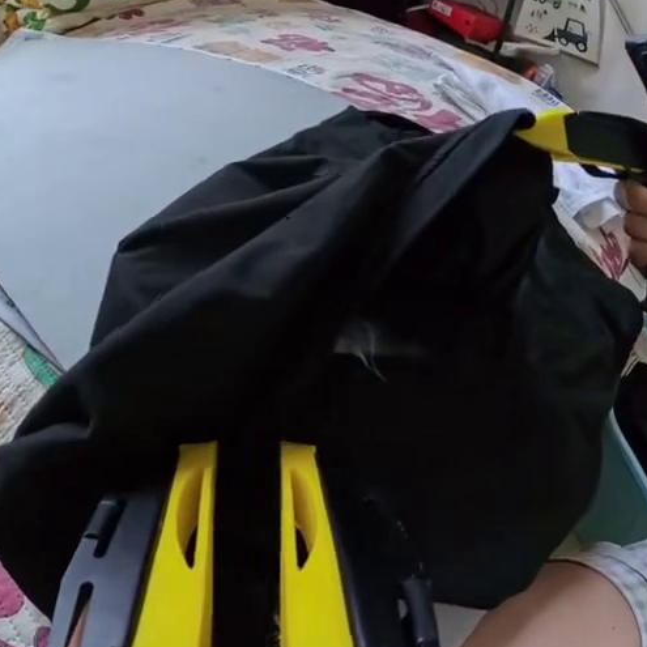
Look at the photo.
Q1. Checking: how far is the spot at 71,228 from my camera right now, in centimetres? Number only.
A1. 30.0

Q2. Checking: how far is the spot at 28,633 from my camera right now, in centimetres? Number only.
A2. 11.5

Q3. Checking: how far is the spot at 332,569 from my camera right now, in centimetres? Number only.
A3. 6.7

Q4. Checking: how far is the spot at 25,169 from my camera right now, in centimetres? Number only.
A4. 35.5

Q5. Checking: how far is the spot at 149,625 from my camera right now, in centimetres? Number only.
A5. 4.6

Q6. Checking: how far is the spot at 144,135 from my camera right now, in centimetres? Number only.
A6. 41.0

